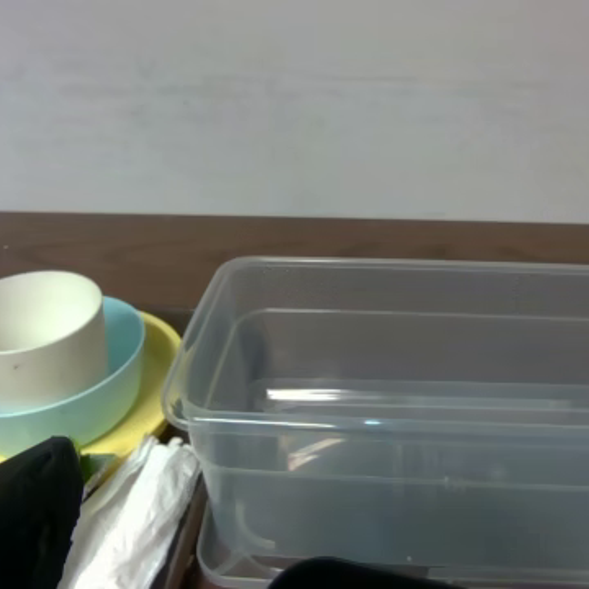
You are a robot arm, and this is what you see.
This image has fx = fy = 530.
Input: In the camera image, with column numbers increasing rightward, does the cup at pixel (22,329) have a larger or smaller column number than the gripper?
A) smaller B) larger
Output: A
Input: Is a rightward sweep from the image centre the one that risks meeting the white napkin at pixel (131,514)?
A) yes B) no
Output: B
